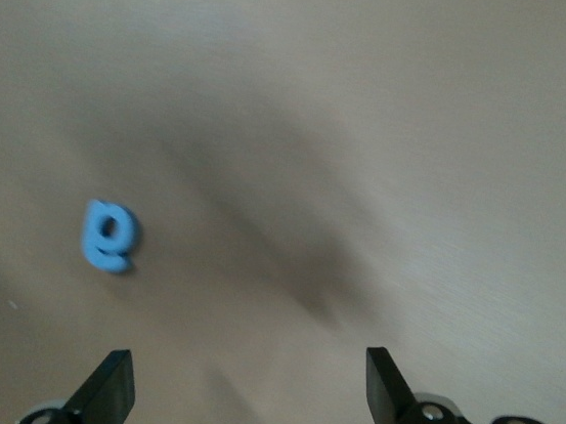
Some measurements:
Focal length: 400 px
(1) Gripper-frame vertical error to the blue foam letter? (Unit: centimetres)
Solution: 4.2 centimeters up in the wrist view.
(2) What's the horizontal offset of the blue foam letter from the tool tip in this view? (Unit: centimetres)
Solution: 7.4 centimeters to the left.
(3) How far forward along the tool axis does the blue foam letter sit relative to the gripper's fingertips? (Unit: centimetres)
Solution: 4.2 centimeters forward.
